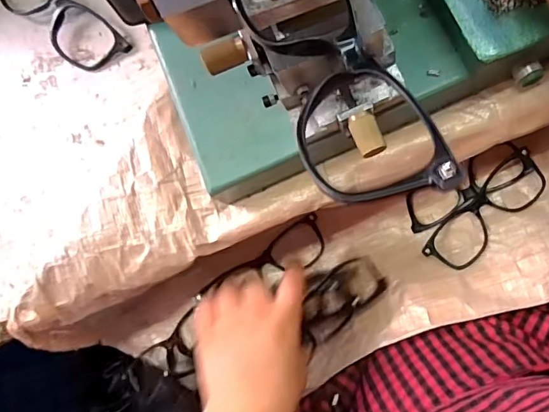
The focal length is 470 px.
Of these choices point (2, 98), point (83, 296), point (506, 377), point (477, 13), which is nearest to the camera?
point (477, 13)

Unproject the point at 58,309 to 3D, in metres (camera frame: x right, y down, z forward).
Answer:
(-0.159, 0.074, 0.422)

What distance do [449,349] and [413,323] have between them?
0.138 ft

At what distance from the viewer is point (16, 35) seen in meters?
0.467

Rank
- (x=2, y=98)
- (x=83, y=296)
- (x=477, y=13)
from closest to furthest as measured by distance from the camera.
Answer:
1. (x=477, y=13)
2. (x=83, y=296)
3. (x=2, y=98)

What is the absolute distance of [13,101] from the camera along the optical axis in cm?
45.9

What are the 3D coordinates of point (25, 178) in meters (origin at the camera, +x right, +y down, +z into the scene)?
(-0.202, -0.028, 0.448)

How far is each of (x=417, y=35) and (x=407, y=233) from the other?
23.8 centimetres

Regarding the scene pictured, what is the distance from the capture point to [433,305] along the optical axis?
0.438 metres

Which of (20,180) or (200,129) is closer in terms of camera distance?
(200,129)

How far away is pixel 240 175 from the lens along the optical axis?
36.1 cm

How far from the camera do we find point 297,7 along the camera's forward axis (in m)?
0.252

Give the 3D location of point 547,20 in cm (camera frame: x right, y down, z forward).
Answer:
(19.2, -12.9, 28.3)

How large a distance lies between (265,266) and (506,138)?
289mm

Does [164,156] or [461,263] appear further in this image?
[461,263]

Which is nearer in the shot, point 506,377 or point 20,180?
point 506,377

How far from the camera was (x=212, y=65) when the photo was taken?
0.986 ft

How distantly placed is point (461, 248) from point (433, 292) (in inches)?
2.22

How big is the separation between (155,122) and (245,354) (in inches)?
7.76

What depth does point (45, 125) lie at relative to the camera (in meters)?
0.448

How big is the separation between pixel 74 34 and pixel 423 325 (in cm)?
41.1

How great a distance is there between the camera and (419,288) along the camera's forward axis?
0.452m

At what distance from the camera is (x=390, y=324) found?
0.448m
